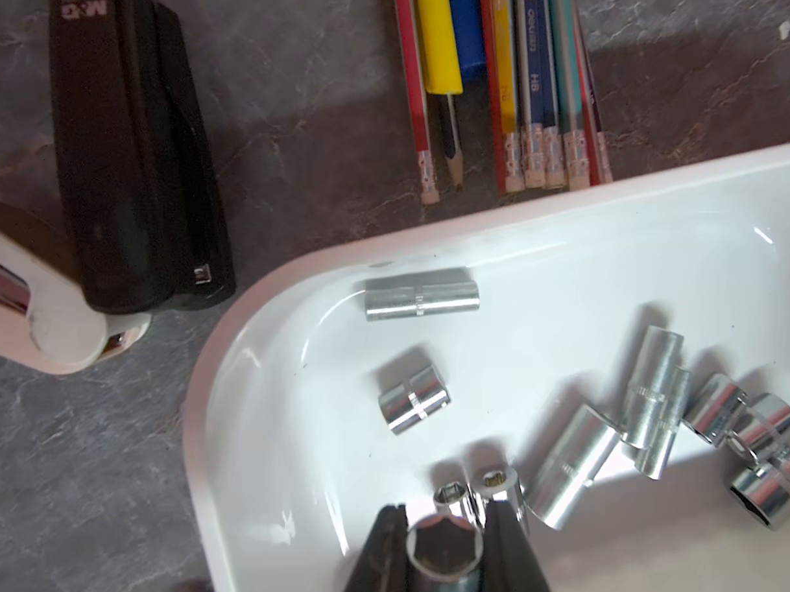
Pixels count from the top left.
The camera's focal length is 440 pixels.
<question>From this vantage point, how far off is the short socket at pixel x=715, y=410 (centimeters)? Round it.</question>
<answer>roughly 19 cm</answer>
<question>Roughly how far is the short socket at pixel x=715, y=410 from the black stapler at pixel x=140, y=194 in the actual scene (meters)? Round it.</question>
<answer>roughly 0.23 m</answer>
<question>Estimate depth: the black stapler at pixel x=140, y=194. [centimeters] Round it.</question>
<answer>roughly 13 cm</answer>
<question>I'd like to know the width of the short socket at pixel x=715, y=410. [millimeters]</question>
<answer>roughly 20 mm</answer>
